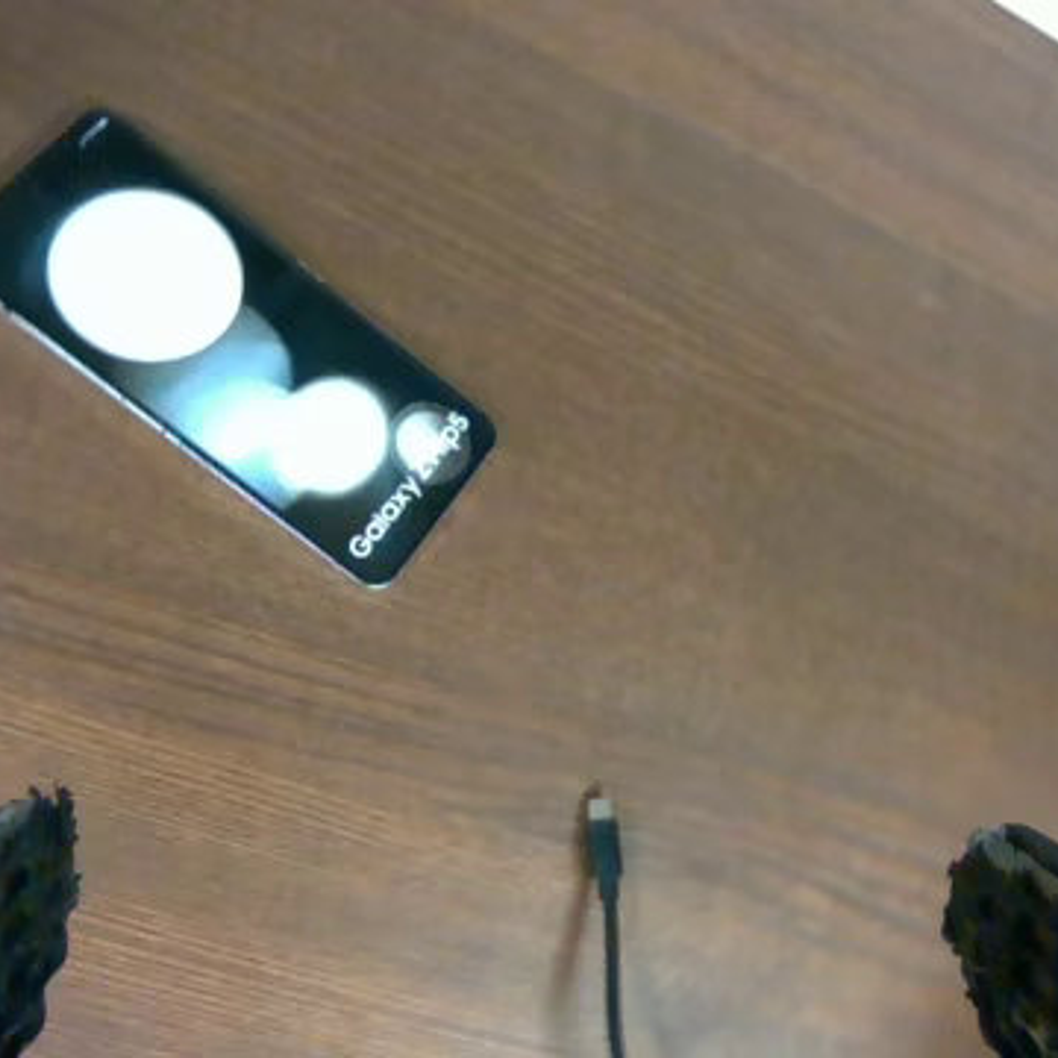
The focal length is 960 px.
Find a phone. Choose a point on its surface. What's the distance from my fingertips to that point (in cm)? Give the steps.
Where the fingertips would meet: at (524, 868), depth: about 9.5 cm
Phone: at (116, 260), depth: about 29.7 cm
Forward = object depth - fingertip depth = 29.7 - 9.5 = 20.2 cm
Right of the fingertips: about -13.0 cm
Down from the fingertips: about -11.8 cm
Straight-line distance = sqrt(forward^2 + right^2 + down^2) = sqrt(20.2^2 + (-13.0)^2 + (-11.8)^2) = 26.8 cm
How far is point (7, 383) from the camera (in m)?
0.283
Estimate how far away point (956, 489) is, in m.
0.393
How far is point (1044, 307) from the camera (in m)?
0.429
